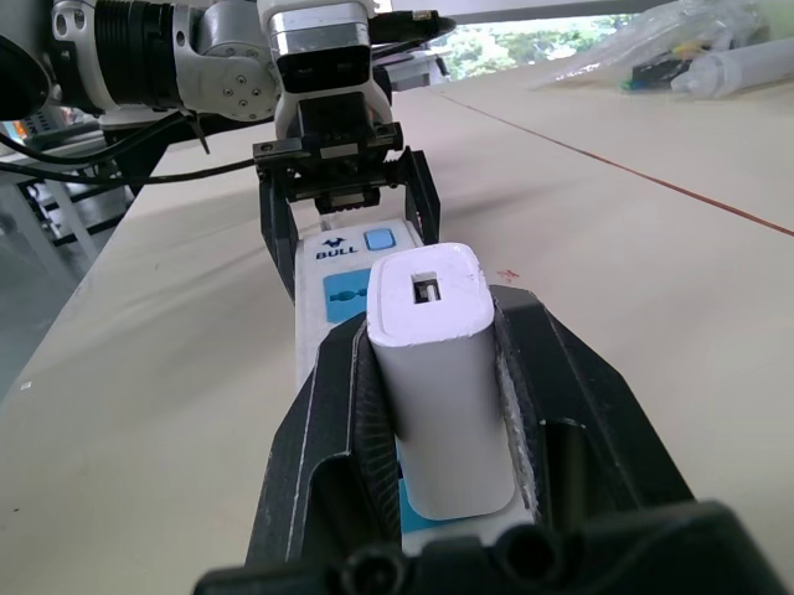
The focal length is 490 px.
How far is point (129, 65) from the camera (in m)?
0.260
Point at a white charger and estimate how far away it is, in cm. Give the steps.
Pixel: (428, 296)
Endpoints: (421, 248), (455, 517)
Size in pixels = sqrt((455 - 421)^2 + (517 - 248)^2) = 271 px
True size ≈ 5.5 cm
Distance from the camera = focal length * true size / size in pixels = 490 * 5.5 / 271 = 9.9 cm
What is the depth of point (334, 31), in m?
0.191
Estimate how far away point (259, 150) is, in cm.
23.0
